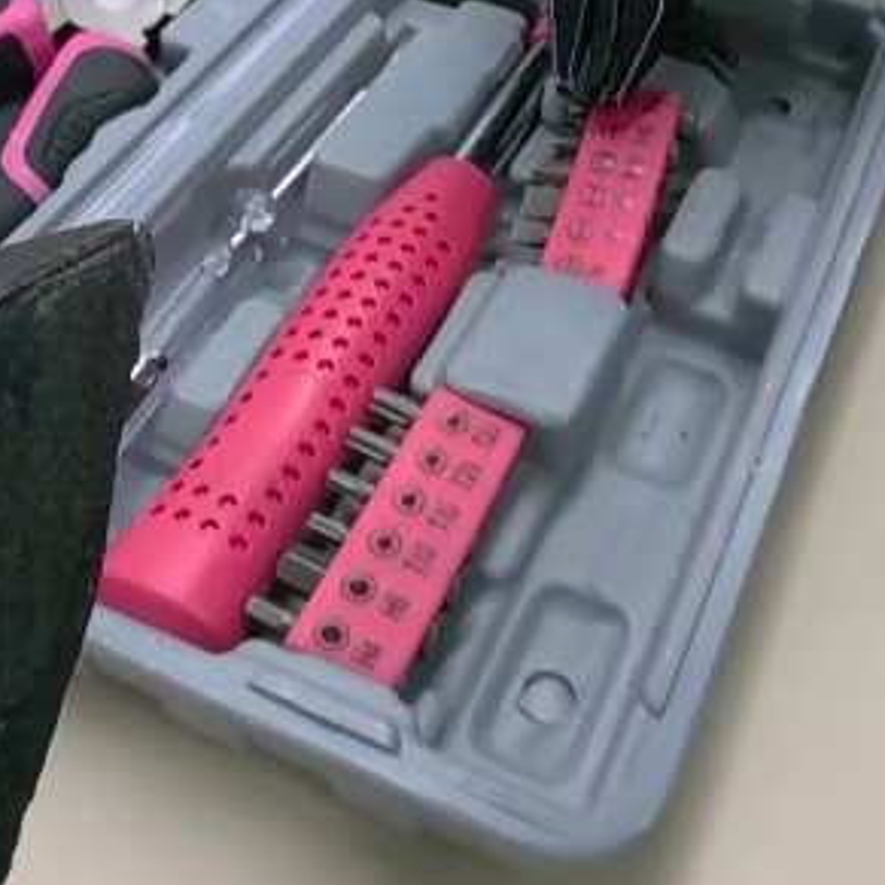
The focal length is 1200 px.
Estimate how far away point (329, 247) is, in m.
0.212
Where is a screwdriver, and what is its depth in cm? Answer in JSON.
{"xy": [187, 570], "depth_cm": 15.5}
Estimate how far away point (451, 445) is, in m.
0.175
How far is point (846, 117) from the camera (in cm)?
24.5
